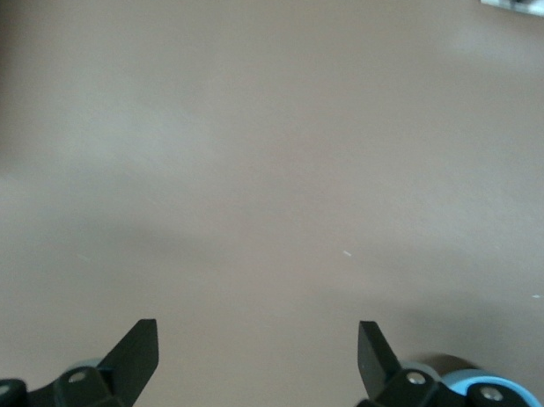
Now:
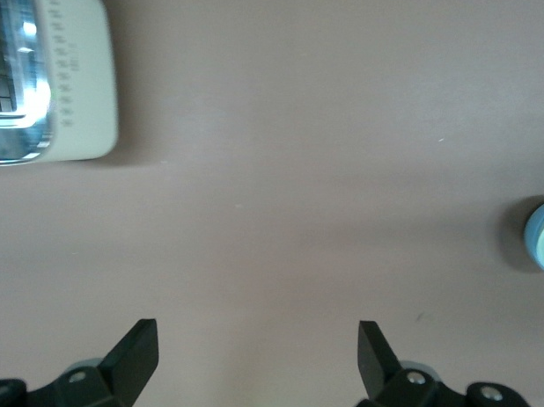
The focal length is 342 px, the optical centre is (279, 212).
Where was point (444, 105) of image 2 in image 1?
[362, 212]
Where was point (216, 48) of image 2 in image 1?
[111, 69]
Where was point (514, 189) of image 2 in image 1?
[428, 342]
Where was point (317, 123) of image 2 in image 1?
[204, 189]
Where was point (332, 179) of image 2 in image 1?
[204, 261]
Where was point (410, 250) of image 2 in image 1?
[280, 379]
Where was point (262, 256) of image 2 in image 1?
[96, 329]
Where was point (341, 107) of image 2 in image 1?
[237, 178]
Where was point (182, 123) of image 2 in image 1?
[48, 142]
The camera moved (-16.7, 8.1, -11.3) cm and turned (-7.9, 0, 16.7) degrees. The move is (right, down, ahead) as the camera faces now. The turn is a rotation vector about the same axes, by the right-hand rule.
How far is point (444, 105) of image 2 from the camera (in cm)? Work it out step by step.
In image 1: (362, 212)
Lens distortion: small
With the camera's turn undone = (362, 212) rotated by (7.9, 0, -16.7) degrees = (353, 141)
Parallax in x = 353 − 444 = -91 px
Pixels from centre = 353 − 279 = 74 px
Depth = (focal length × move right − pixels from centre × move ahead) ÷ parallax = (342 × (-16.7) − 74 × (-11.3)) ÷ (-91) = (-5711.4 − (-836.2)) ÷ (-91) = -4875.2 ÷ (-91) = 53.6 cm
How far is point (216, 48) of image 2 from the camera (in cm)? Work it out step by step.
In image 1: (111, 69)
Lens distortion: small
With the camera's turn undone = (111, 69) rotated by (7.9, 0, -16.7) degrees = (58, 70)
Parallax in x = 58 − 216 = -158 px
Pixels from centre = 58 − 279 = -221 px
Depth = (focal length × move right − pixels from centre × move ahead) ÷ parallax = (342 × (-16.7) − (-221) × (-11.3)) ÷ (-158) = (-5711.4 − 2497.3) ÷ (-158) = -8208.7 ÷ (-158) = 52.0 cm
